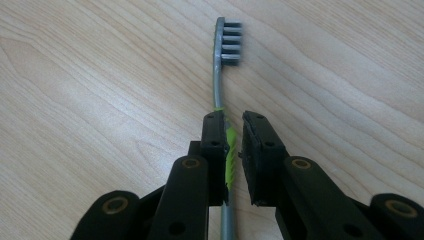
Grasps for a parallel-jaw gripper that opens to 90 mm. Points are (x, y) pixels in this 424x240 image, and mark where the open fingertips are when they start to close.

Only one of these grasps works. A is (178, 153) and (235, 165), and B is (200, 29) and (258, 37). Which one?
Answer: B

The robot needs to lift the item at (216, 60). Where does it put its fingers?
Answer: [[197, 72], [255, 62]]

